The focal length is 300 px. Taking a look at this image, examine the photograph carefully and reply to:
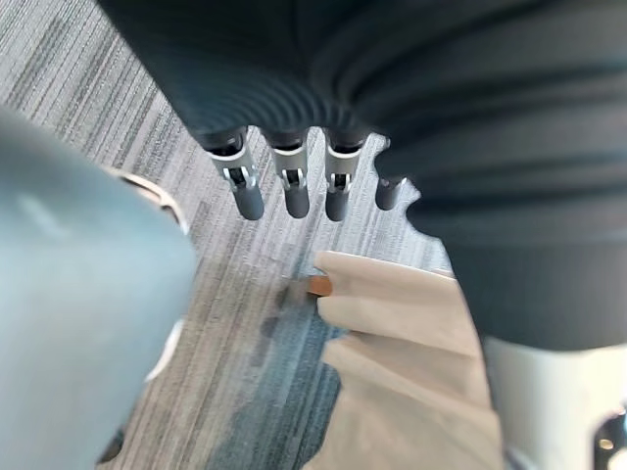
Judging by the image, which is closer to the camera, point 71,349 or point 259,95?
point 259,95

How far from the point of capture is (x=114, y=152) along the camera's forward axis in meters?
0.506

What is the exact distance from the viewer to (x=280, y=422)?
0.602 metres

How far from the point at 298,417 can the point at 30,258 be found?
631 mm

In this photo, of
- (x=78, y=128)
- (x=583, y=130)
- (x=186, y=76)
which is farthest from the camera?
(x=78, y=128)

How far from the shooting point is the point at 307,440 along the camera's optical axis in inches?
24.63

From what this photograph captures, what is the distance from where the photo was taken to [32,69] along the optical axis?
47.4 centimetres

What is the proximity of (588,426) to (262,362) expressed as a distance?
57.9cm

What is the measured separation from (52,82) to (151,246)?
56.7 centimetres

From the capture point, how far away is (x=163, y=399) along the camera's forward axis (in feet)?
1.715

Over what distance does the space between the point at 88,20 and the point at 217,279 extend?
0.498m

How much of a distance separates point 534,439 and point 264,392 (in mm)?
590

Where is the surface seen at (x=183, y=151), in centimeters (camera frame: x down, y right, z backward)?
(-17.0, -25.2, -54.2)

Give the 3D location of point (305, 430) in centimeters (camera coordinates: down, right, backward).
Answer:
(39.1, -3.5, -62.3)

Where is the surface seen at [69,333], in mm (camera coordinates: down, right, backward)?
(32, -91, -107)

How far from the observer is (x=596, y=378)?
0.065 meters

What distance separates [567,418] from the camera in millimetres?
70

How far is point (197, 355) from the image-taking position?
54.3 centimetres

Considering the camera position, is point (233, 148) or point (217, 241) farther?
point (217, 241)

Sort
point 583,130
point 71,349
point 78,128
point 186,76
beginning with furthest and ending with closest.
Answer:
1. point 78,128
2. point 71,349
3. point 186,76
4. point 583,130

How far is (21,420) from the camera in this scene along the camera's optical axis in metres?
0.096

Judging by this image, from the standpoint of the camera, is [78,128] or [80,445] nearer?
[80,445]

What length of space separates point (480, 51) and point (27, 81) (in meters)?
0.697
